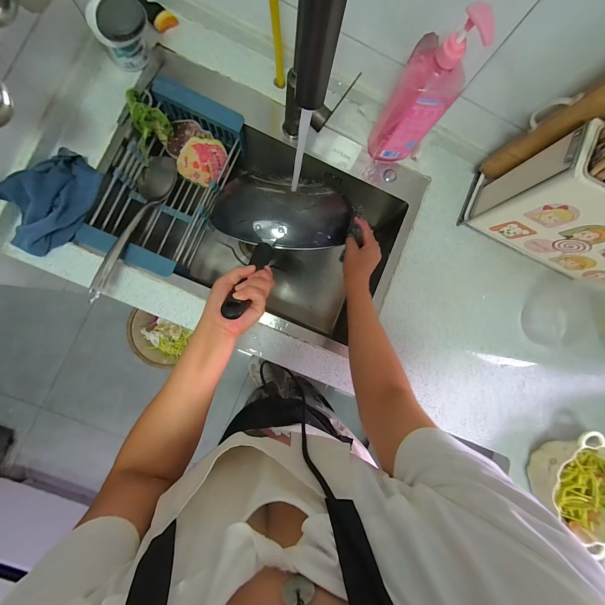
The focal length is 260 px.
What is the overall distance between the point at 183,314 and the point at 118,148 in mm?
362

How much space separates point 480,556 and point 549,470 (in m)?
0.571

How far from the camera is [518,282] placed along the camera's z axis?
0.607 meters

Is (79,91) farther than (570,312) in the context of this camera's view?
No

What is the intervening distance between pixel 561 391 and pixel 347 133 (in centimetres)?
77.8

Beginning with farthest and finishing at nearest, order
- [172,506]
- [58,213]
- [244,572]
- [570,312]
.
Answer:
[570,312] > [58,213] > [172,506] > [244,572]

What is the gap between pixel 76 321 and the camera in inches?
48.51

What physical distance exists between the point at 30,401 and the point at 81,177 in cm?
123.8

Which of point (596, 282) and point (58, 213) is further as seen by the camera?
point (596, 282)

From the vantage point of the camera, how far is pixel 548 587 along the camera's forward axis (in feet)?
0.441

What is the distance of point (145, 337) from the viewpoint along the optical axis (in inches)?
40.17

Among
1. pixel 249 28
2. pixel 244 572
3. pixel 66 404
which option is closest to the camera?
pixel 244 572

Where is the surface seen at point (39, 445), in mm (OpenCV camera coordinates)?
(-1181, 640, 1168)

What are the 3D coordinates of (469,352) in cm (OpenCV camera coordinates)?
(37.6, 11.2, 58.5)

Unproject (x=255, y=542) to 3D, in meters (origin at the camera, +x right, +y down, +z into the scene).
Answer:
(-0.033, 0.168, 0.182)

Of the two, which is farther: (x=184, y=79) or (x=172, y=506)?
(x=184, y=79)

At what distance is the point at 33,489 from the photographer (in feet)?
3.691

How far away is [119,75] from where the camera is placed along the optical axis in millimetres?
525

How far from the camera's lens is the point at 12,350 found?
1.185 m

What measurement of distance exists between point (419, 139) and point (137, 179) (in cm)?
61.3

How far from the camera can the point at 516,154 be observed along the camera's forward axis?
0.484 m

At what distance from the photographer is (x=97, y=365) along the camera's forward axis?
128.7cm

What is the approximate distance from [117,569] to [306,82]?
430mm
